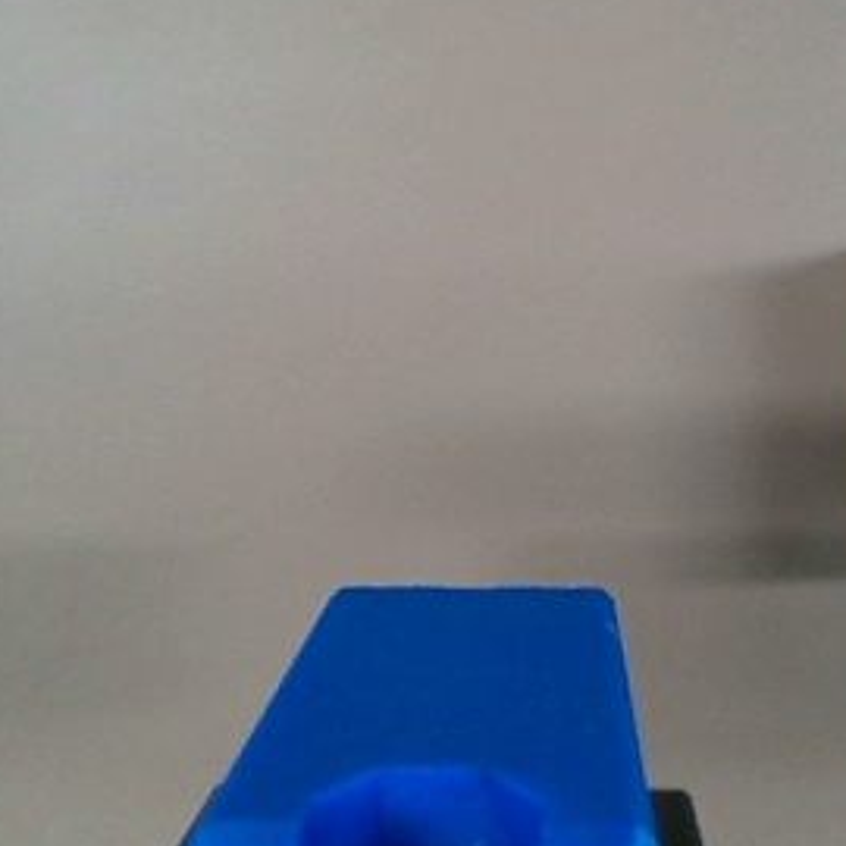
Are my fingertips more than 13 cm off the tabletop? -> Yes.
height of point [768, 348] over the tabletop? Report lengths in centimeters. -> 0.0 cm.
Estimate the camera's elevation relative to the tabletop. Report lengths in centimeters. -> 35.1 cm.
